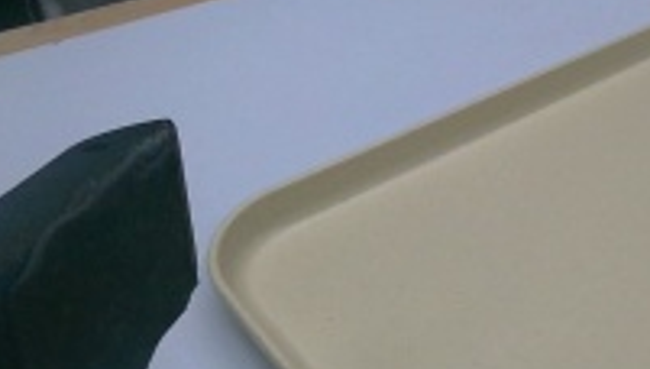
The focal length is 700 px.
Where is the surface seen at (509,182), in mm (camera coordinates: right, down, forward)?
(65, -1, 240)

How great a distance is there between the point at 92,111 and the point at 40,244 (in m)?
0.27

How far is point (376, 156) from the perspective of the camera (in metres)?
0.25

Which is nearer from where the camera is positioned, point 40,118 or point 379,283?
point 379,283

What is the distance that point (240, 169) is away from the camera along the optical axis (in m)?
0.27

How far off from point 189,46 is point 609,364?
281 mm

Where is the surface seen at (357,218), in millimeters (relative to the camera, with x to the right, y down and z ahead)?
(11, 11, 236)

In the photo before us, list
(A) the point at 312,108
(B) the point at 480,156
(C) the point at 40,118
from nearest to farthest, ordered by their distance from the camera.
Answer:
1. (B) the point at 480,156
2. (A) the point at 312,108
3. (C) the point at 40,118

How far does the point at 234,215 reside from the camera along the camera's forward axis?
226 mm

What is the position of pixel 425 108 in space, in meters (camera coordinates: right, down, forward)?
(0.043, -0.032, 0.297)

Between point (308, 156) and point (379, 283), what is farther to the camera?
point (308, 156)

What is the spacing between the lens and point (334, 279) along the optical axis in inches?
8.35

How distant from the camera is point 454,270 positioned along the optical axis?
0.682 ft

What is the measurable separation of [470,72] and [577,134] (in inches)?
2.96

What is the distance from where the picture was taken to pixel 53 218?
0.07m

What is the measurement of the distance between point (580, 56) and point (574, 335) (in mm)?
152

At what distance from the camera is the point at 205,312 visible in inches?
8.30

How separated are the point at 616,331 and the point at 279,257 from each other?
0.339ft

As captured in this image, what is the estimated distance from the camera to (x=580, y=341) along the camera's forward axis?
177 mm

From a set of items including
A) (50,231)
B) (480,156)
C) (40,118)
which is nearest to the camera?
(50,231)

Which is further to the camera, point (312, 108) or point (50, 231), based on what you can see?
point (312, 108)

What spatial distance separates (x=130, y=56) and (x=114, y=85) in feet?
0.11

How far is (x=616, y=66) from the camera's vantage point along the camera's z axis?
29.7 centimetres
